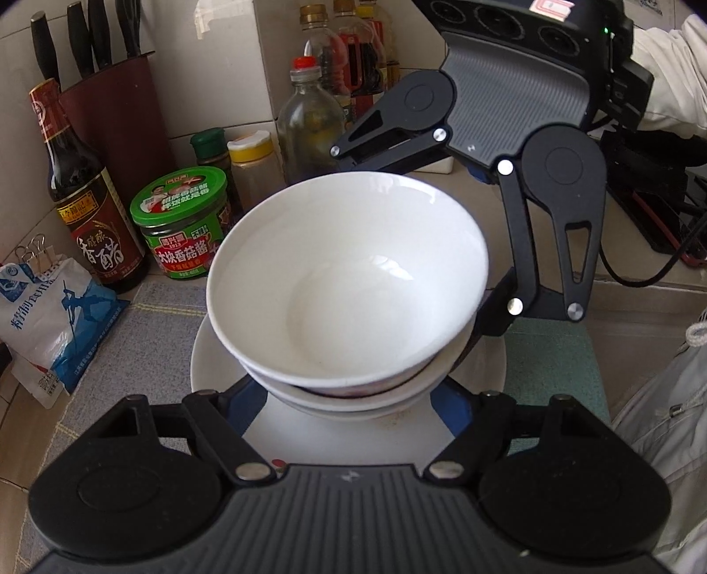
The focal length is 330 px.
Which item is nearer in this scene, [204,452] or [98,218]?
[204,452]

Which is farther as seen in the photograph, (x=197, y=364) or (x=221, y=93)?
(x=221, y=93)

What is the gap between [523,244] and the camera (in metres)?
0.127

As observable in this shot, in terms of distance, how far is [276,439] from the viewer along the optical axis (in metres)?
0.174

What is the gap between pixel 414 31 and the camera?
537 millimetres

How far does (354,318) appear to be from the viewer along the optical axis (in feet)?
0.500

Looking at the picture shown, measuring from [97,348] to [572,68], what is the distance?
0.389 metres

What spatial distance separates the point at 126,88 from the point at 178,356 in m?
0.287

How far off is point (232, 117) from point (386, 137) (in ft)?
0.811

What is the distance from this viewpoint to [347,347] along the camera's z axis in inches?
5.61

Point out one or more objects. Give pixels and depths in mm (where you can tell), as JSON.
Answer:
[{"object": "salt bag", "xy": [58, 309]}, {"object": "knife block", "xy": [119, 115], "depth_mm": 243}, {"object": "green-lidded jar", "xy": [186, 221], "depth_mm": 258}, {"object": "dark vinegar bottle", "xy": [89, 208], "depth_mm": 227}]

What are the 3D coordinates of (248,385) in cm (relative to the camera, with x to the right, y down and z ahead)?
(-3.9, 3.4, 11.8)

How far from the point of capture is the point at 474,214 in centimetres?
34.0

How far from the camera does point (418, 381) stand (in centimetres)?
10.0

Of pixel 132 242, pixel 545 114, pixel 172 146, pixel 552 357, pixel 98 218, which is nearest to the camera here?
pixel 545 114

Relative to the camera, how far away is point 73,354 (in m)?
0.211

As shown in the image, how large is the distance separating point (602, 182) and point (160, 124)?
1.366 ft

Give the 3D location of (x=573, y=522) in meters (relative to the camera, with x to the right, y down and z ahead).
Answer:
(0.040, 0.040, 0.038)
